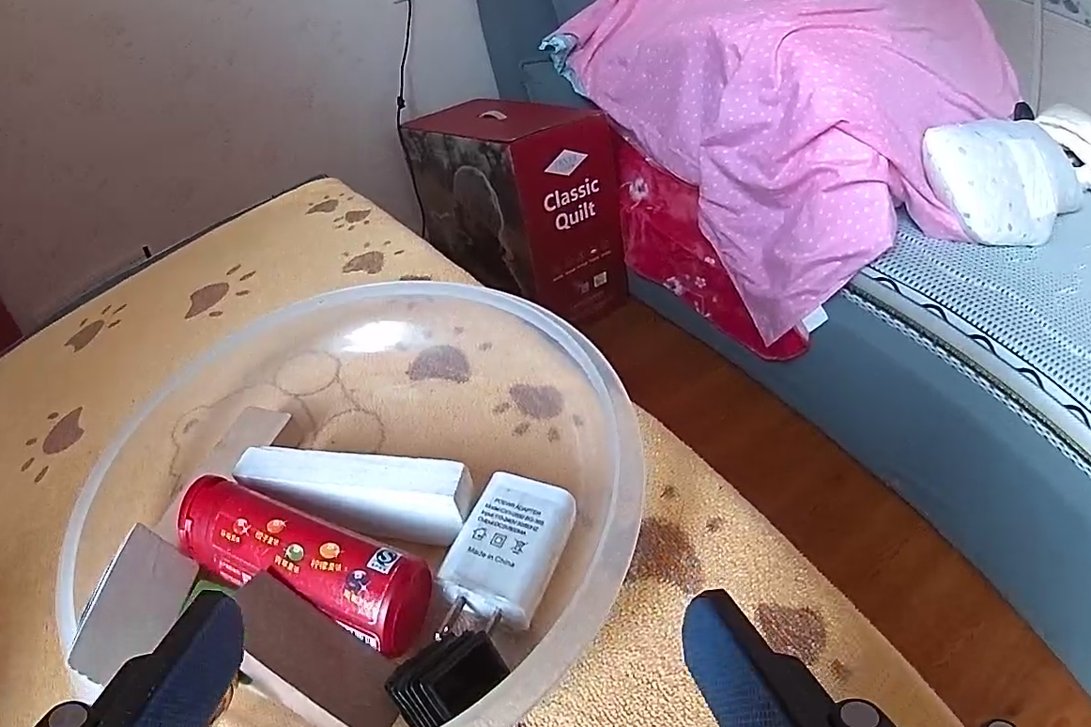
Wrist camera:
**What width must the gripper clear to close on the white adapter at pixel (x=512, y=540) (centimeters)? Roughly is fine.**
Roughly 3 cm

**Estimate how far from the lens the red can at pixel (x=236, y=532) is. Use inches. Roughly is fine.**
Roughly 7 in

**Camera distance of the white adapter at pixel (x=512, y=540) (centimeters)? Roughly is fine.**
Roughly 17 cm

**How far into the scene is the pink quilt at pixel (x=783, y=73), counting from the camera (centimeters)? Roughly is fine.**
Roughly 72 cm

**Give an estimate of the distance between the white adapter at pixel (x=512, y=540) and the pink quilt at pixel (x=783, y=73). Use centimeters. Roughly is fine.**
Roughly 98 cm

